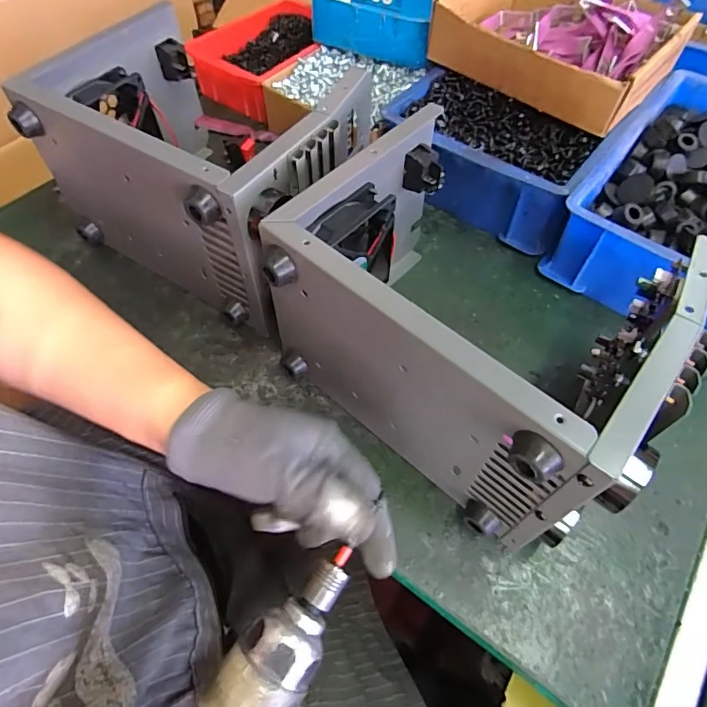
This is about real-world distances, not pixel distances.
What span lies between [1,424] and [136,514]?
155 millimetres

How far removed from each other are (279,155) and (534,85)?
29.0 centimetres

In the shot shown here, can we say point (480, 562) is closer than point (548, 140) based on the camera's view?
Yes

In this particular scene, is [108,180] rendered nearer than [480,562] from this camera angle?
No

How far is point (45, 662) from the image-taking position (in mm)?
218

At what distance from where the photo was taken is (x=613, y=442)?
0.209 m

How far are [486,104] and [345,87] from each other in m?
0.215

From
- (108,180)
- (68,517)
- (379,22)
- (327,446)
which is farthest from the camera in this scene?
(379,22)

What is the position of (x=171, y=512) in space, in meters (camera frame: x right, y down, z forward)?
(-0.166, 0.145, 0.437)

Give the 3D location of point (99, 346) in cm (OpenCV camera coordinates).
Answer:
(-15.3, -0.4, 29.1)

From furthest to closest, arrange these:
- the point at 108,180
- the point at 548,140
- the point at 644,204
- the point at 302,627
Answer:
the point at 548,140
the point at 644,204
the point at 108,180
the point at 302,627

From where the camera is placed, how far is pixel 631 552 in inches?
12.83

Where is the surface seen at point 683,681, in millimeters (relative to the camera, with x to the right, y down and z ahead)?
(202, 200, 286)

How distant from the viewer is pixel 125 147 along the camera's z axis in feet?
1.085

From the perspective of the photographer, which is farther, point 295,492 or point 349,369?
point 349,369

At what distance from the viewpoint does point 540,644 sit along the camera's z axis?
294 mm

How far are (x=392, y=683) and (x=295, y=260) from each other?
0.399 metres

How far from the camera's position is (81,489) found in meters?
0.333

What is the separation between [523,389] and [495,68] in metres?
0.395

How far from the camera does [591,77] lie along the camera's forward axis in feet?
1.365

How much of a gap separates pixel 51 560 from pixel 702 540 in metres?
0.416

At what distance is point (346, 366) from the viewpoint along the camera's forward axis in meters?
0.329

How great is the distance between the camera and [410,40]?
1.765ft
